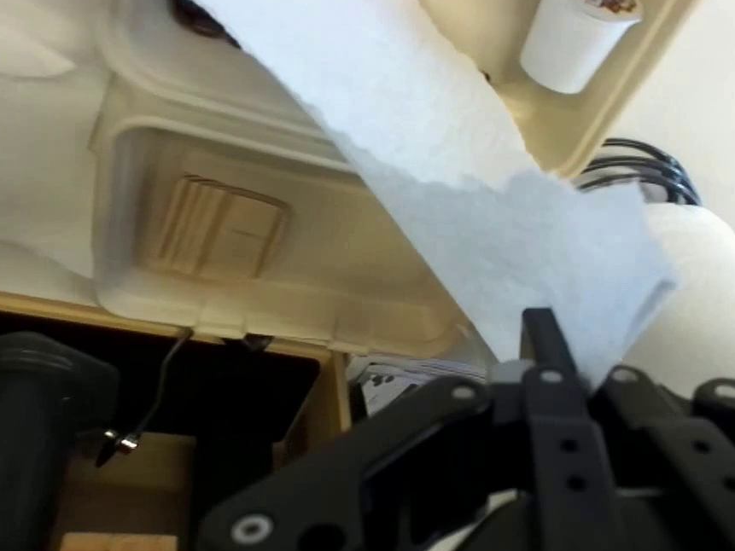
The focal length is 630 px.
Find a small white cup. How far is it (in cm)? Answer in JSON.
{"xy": [576, 32], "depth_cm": 29.4}
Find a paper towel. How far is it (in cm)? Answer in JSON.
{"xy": [732, 331], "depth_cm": 29.6}
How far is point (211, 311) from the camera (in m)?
0.389
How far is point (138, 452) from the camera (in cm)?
44.0
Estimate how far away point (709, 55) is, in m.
0.366
